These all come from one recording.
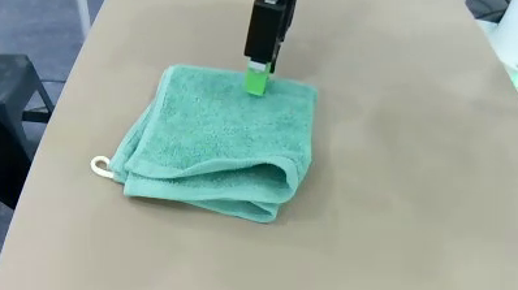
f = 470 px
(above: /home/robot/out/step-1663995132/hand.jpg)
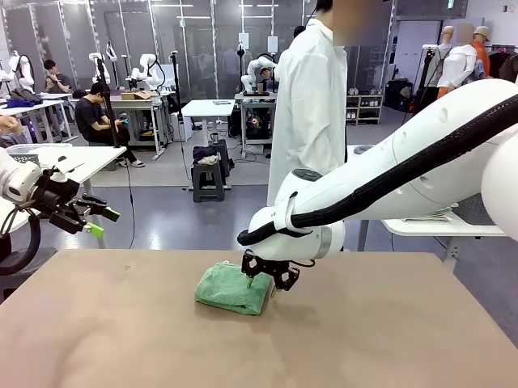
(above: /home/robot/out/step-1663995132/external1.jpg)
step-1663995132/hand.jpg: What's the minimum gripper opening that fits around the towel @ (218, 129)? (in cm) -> approx. 18.9 cm
